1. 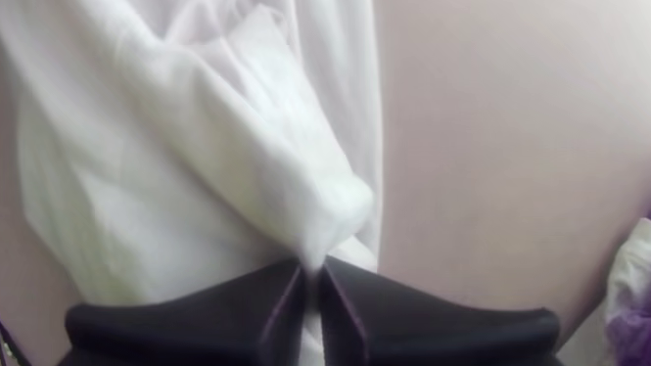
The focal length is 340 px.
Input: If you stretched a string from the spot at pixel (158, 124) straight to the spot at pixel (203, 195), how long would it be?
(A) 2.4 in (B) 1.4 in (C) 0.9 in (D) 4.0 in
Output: B
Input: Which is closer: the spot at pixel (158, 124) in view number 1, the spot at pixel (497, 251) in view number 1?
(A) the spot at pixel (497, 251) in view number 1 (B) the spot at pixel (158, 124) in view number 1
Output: B
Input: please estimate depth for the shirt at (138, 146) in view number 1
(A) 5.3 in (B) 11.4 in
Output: A
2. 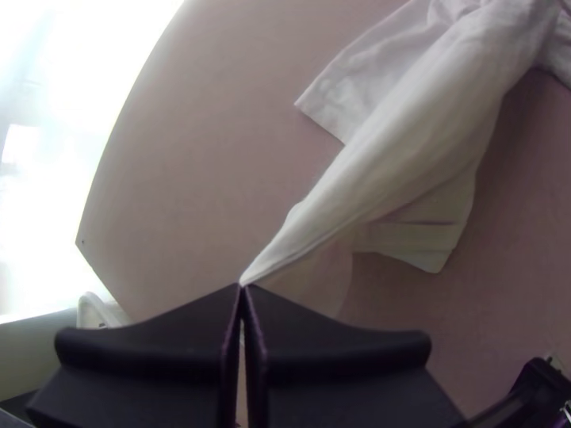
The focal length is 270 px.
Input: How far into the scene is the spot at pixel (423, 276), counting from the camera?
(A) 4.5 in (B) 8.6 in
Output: B
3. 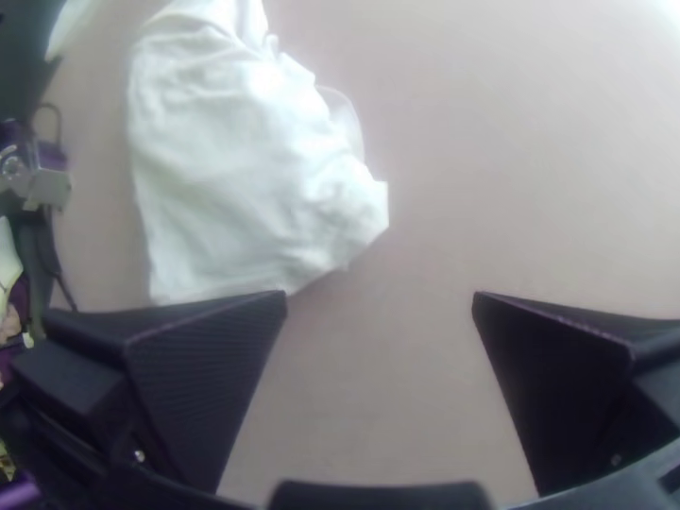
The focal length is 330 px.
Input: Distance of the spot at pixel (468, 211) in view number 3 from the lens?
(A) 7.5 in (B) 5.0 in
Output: A
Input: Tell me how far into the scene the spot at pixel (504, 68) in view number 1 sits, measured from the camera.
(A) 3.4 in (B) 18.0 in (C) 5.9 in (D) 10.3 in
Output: C
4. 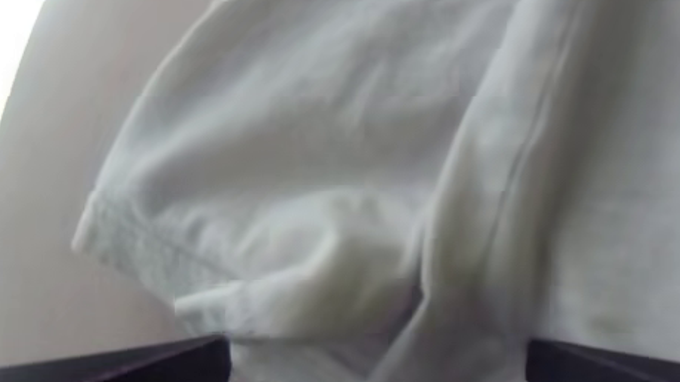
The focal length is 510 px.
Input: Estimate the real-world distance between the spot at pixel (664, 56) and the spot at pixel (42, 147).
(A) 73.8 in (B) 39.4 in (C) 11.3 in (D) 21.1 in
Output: C
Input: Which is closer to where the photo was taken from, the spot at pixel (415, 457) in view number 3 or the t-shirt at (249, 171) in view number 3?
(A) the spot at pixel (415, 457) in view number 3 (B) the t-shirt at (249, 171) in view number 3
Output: B
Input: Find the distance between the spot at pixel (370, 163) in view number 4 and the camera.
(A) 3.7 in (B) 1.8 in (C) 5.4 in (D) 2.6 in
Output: C
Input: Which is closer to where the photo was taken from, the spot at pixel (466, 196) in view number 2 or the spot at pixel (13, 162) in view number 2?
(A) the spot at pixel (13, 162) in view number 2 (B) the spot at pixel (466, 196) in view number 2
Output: B
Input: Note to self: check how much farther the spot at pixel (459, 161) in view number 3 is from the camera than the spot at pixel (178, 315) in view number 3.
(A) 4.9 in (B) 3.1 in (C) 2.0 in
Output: A
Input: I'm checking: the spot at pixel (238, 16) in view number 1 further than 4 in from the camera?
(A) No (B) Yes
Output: B
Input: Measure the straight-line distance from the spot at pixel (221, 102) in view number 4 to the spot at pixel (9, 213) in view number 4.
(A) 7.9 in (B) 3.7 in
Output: A
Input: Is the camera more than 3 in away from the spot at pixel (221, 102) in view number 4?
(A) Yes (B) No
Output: A
